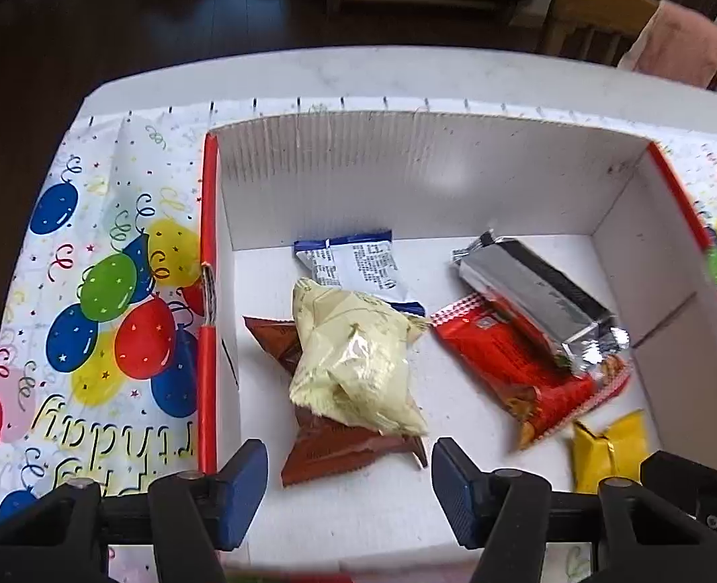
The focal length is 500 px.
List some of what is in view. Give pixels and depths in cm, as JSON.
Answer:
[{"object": "white box", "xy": [423, 165], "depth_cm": 29.5}]

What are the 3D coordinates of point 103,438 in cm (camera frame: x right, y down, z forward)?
(-15.0, 8.4, 25.9)

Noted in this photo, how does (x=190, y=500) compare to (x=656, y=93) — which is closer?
(x=190, y=500)

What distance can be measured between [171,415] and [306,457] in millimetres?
93

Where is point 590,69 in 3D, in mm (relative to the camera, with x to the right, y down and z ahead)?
(276, -270, 516)

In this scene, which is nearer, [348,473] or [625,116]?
[348,473]

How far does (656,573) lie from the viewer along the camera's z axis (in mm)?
56

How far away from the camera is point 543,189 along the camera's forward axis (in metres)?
0.322

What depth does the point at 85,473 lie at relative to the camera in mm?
248

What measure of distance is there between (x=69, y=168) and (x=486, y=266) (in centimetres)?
34.0

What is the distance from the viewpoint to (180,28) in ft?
5.795

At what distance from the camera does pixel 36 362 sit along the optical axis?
0.917 feet

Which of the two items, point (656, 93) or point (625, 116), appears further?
point (656, 93)

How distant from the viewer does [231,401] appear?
0.235 m

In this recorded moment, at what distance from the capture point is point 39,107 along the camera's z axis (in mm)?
1489

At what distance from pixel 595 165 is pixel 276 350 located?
0.237 m

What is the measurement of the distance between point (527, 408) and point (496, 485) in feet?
0.597

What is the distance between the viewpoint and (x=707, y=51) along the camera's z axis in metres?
0.645
